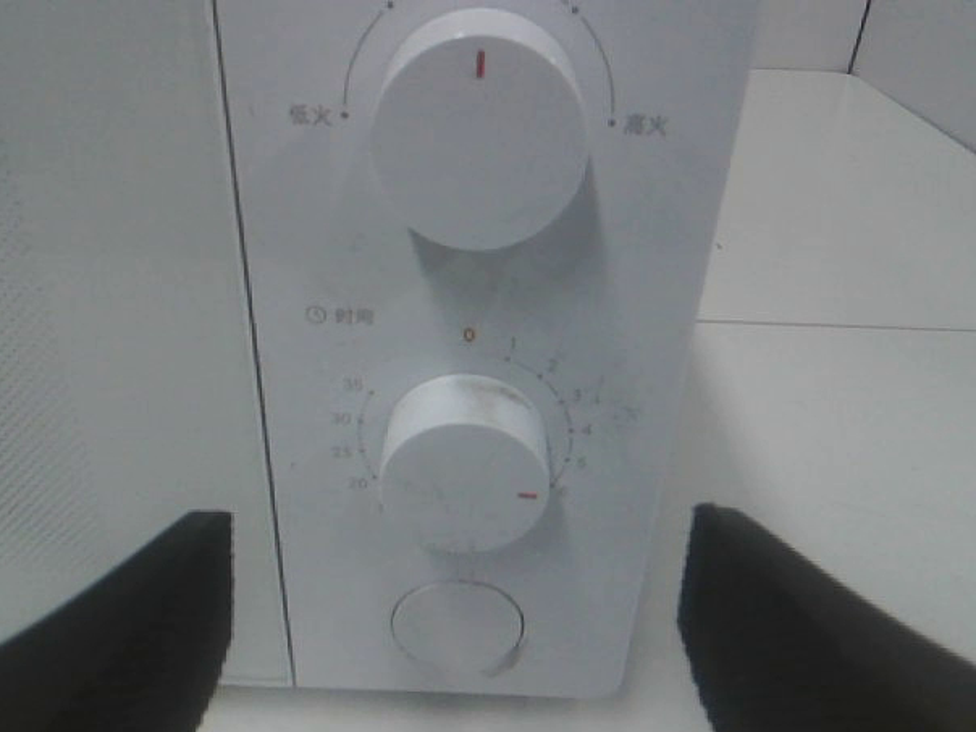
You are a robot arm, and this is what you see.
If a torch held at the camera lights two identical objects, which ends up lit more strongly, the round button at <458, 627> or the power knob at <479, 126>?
the power knob
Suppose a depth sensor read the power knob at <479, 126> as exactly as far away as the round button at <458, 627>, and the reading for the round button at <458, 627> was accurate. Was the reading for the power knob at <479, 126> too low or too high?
too high
